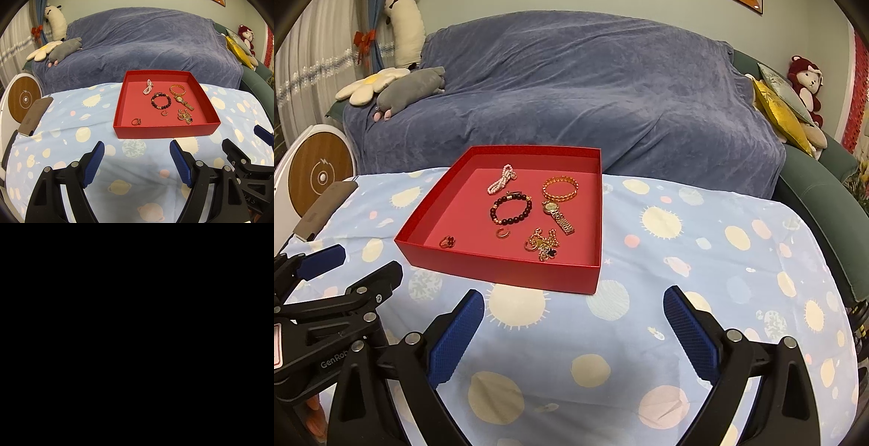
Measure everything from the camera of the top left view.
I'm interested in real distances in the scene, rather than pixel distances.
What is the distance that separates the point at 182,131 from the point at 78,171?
20.3 centimetres

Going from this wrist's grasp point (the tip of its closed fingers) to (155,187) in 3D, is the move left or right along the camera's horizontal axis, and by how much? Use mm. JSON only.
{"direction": "right", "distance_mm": 33}

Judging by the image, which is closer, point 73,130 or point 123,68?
point 73,130

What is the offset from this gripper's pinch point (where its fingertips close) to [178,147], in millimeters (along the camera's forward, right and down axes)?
(-34, 41, -3)

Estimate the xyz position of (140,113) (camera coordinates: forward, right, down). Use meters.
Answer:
(0.285, 0.007, -0.005)

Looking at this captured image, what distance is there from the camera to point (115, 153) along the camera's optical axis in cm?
21.3

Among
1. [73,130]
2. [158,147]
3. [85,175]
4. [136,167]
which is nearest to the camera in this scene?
[85,175]

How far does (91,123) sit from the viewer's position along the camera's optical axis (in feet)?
0.874

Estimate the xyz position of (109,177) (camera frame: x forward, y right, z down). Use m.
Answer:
(0.178, -0.056, 0.122)

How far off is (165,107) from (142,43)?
79.7cm

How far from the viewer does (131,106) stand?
0.302m

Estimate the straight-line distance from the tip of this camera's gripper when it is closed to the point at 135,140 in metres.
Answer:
0.103

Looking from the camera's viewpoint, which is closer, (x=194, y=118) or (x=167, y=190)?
(x=167, y=190)

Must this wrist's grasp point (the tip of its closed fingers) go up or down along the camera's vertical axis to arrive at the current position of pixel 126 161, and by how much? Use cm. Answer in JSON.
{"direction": "down", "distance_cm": 5.8}

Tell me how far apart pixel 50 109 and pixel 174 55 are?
0.830 m

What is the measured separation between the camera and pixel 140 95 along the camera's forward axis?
0.332 metres

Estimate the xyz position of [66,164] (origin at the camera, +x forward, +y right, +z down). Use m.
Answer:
(0.189, -0.169, 0.116)

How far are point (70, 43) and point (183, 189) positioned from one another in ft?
4.468

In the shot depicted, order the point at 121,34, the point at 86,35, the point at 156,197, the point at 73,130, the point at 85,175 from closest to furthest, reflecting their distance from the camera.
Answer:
the point at 85,175, the point at 156,197, the point at 73,130, the point at 121,34, the point at 86,35

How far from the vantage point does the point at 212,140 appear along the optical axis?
21.6cm

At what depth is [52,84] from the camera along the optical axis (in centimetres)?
76.4

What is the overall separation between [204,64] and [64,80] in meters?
1.220

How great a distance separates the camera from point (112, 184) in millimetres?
168

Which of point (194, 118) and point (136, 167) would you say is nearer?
point (136, 167)

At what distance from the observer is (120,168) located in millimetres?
190

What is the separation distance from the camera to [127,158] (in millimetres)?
206

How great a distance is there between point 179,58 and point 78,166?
0.846m
